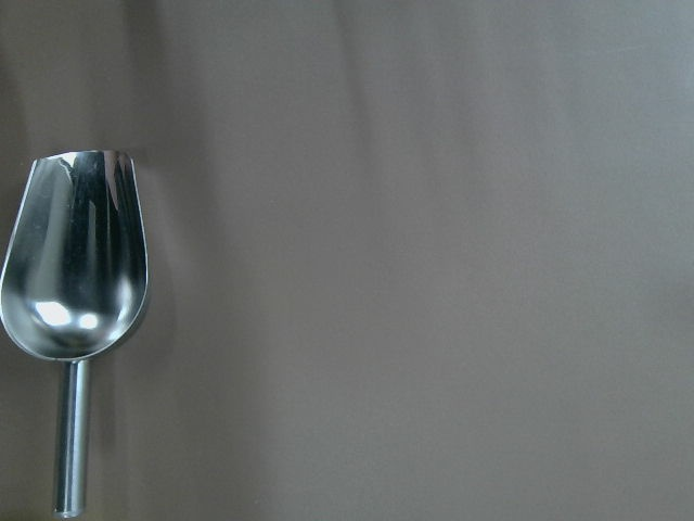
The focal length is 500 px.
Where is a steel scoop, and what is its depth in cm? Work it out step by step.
Position in the image: (77, 261)
Endpoints: (8, 334), (127, 334)
Apparent size = 127 - 8 = 119 px
Actual size ≈ 7.5 cm
Depth = focal length × actual size / apparent size = 500 × 7.5 / 119 = 31.5 cm
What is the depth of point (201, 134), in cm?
36.4
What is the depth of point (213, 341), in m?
0.363
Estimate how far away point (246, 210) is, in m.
0.363
